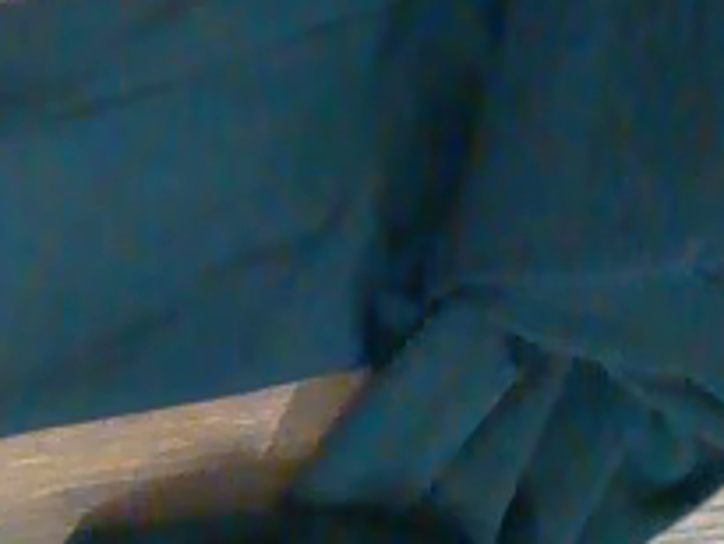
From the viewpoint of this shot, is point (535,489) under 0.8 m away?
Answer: Yes
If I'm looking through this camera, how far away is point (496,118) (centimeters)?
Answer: Roughly 31.3 cm
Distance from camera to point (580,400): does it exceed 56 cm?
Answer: No
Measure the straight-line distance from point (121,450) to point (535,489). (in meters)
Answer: Roughly 0.117 m
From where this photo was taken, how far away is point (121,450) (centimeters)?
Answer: Roughly 32.1 cm
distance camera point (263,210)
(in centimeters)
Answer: Roughly 32.4 cm
